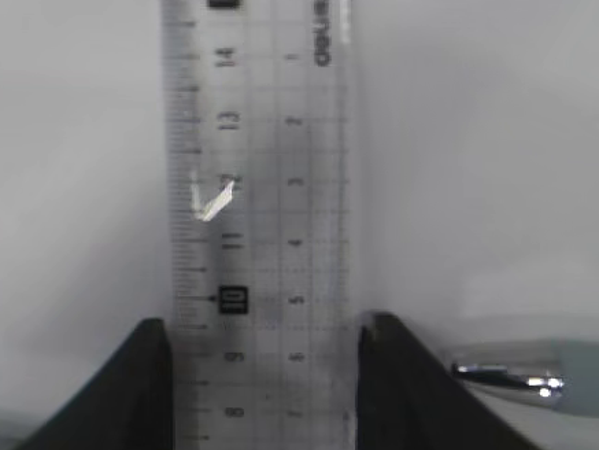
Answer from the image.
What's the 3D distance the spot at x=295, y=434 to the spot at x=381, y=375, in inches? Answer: ~1.1 inches
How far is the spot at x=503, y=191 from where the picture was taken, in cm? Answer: 11.4 centimetres or so.
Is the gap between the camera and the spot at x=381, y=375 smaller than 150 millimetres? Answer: Yes
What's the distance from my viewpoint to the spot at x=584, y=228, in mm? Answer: Maybe 115 millimetres.
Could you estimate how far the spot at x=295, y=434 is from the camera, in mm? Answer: I'd say 121 millimetres.
